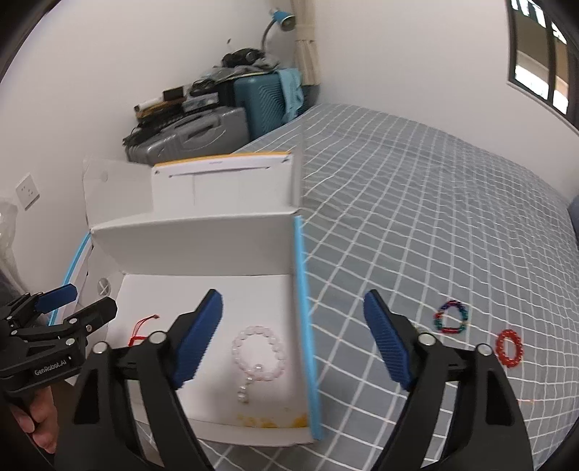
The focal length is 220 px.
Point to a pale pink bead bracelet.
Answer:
(258, 353)

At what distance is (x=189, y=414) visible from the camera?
18.4cm

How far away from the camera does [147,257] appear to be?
0.973ft

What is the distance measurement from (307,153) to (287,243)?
49.6 cm

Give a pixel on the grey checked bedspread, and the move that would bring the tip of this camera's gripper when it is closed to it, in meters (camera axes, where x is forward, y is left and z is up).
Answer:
[416, 217], offset (0.326, -0.276, 0.078)

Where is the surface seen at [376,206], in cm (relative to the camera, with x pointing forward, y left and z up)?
(48.4, -18.5, 6.7)

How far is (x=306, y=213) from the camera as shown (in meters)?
0.458

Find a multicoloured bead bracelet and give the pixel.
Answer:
[451, 319]

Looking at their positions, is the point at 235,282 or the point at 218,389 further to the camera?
the point at 235,282

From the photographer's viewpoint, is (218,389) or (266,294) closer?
(218,389)

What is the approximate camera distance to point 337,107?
968 mm

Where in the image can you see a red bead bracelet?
[509,348]

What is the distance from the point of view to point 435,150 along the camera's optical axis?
2.306ft

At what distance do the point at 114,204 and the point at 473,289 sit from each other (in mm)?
676

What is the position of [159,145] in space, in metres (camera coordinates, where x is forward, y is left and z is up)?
(0.528, 0.399, 0.266)

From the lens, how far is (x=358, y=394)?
0.207 meters

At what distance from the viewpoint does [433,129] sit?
0.804m

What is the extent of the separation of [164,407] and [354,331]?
0.268 metres

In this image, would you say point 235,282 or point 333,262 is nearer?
point 235,282

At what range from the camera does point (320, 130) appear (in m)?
0.843

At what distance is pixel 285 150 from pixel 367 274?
0.529 meters

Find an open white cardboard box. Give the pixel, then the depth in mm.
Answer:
[203, 236], 271 mm
